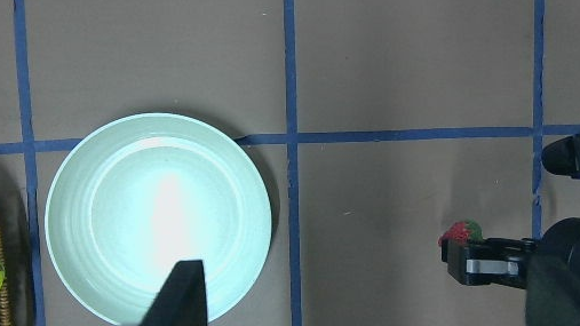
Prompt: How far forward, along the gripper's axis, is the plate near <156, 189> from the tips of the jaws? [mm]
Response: 320 mm

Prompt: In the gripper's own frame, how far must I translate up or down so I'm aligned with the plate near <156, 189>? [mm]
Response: down 74 mm

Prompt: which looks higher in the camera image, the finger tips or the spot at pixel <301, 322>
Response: the finger tips

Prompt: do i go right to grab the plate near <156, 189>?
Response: no

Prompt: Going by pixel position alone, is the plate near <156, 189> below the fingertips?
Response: no

